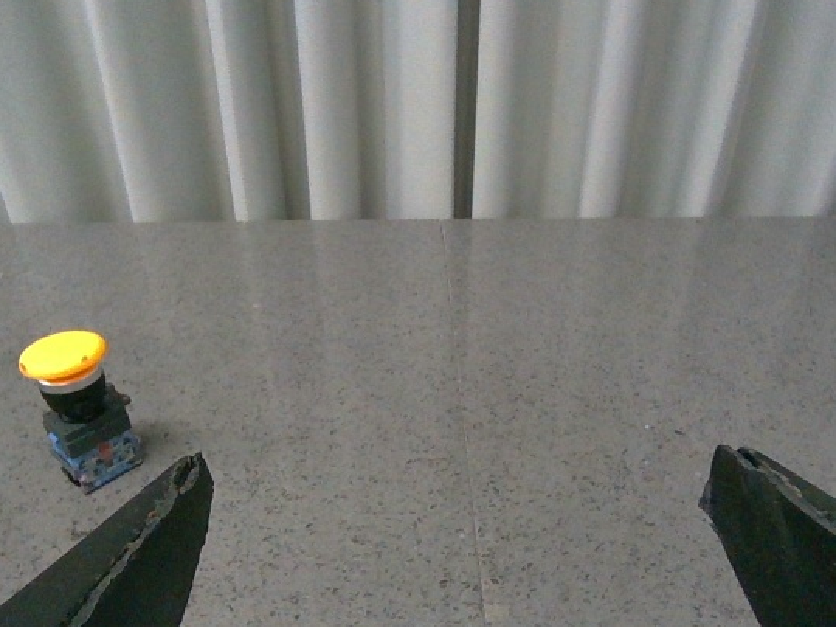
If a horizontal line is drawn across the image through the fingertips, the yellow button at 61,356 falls above it.
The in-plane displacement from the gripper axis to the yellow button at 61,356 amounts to 16.3 centimeters left and 8.4 centimeters down.
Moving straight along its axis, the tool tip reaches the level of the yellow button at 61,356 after 16.7 centimeters.
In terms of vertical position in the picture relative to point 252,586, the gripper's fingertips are further up.
